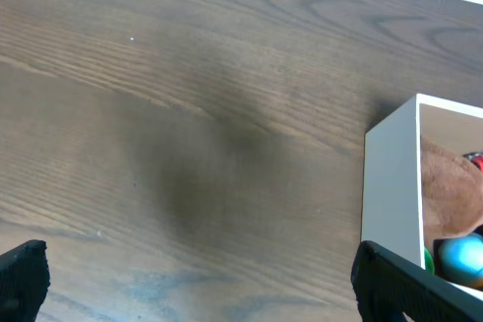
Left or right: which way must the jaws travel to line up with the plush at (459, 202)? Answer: Right
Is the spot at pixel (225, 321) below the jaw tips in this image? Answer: Yes
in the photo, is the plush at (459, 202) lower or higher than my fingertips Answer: Higher
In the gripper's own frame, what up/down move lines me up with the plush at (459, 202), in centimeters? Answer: 11.3 centimeters down
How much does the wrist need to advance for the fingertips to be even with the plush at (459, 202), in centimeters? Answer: ~18.2 centimeters
